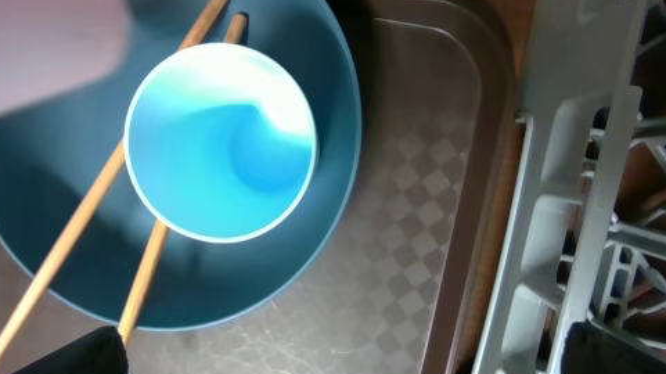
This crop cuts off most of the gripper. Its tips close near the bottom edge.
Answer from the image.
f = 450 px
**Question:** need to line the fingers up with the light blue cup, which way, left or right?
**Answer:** left

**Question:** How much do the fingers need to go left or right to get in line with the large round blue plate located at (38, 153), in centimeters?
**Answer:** left 16.9 cm

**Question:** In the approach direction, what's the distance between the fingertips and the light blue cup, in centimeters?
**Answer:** ~17.1 cm

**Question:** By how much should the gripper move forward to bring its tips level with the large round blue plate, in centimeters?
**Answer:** ~16.8 cm

